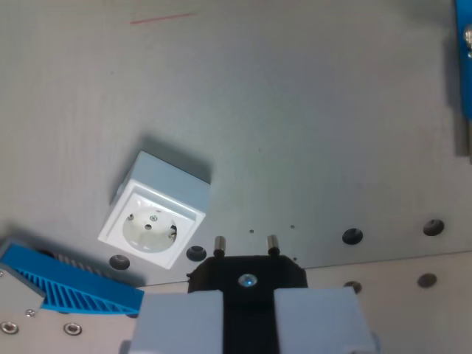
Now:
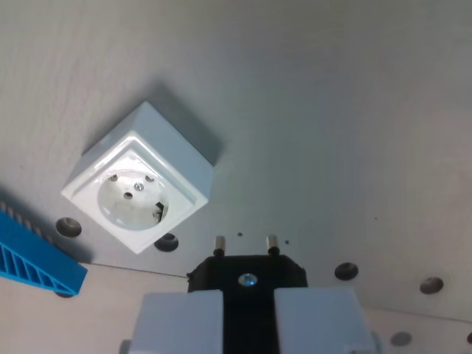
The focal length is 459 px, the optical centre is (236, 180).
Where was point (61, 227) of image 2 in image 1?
[115, 264]
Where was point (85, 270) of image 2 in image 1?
[142, 292]
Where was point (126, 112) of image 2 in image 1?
[130, 163]
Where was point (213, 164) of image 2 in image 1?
[209, 183]
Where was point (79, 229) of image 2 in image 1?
[128, 262]
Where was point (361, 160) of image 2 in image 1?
[325, 143]
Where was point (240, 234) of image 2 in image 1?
[251, 231]
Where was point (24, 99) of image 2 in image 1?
[55, 177]
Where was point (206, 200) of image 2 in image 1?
[204, 215]
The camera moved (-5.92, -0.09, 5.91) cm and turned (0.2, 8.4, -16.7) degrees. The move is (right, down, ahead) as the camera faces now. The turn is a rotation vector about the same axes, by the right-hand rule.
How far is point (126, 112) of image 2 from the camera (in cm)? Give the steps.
In image 1: (130, 163)
Lens distortion: small
With the camera's turn undone = (130, 163) rotated by (-0.2, -8.4, 16.7) degrees = (67, 123)
Shift in x = 67 − 126 = -59 px
Pixels from centre = 67 − 236 = -169 px
Depth = (focal length × move right − pixels from centre × move ahead) ÷ shift = (459 × (-5.92) − (-169) × 5.91) ÷ (-59) = (-2717.28 − (-998.79)) ÷ (-59) = -1718.49 ÷ (-59) = 29.1 cm
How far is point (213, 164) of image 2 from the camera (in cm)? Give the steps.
In image 1: (209, 183)
Lens distortion: small
With the camera's turn undone = (209, 183) rotated by (-0.2, -8.4, 16.7) degrees = (141, 167)
Shift in x = 141 − 213 = -72 px
Pixels from centre = 141 − 236 = -95 px
Depth = (focal length × move right − pixels from centre × move ahead) ÷ shift = (459 × (-5.92) − (-95) × 5.91) ÷ (-72) = (-2717.28 − (-561.45)) ÷ (-72) = -2155.83 ÷ (-72) = 29.9 cm
